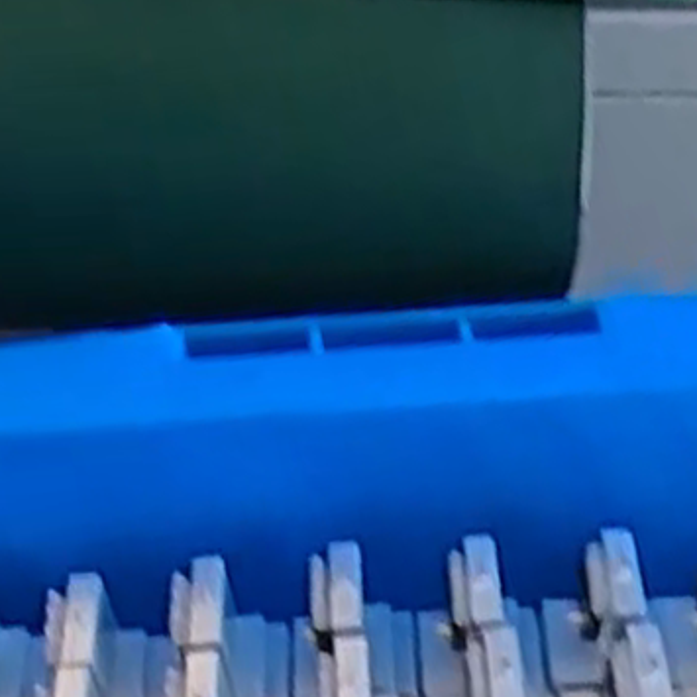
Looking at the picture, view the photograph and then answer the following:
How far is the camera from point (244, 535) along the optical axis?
0.370 m

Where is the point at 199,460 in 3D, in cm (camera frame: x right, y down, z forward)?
(-3.7, 2.8, 35.3)

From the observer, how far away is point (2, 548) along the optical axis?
366mm

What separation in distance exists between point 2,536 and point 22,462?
1.02 inches

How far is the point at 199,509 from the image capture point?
1.189 ft

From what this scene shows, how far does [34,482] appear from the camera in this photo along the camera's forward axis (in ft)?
1.161

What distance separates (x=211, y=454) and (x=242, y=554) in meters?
0.036

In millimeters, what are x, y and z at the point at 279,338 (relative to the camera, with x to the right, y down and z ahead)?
(-18, -3, 360)

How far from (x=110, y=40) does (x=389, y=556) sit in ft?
0.532

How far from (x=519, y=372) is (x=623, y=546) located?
0.173 ft

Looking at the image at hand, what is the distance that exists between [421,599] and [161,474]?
0.082m

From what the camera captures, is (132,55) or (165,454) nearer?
(165,454)

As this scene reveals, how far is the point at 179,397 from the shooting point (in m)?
0.348

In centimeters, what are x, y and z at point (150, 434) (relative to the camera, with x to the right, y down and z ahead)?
(-4.8, 2.1, 34.6)

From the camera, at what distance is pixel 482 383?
1.135ft

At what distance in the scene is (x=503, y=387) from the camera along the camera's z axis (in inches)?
13.58

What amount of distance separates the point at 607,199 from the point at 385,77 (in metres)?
0.256

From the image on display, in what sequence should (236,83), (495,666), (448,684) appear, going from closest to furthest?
(495,666)
(448,684)
(236,83)

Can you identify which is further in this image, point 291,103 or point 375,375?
point 291,103

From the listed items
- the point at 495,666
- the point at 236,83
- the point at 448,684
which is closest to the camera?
the point at 495,666

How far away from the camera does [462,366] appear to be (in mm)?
350

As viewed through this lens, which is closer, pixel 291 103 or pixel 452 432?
pixel 452 432

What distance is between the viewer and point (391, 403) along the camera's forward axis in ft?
1.125
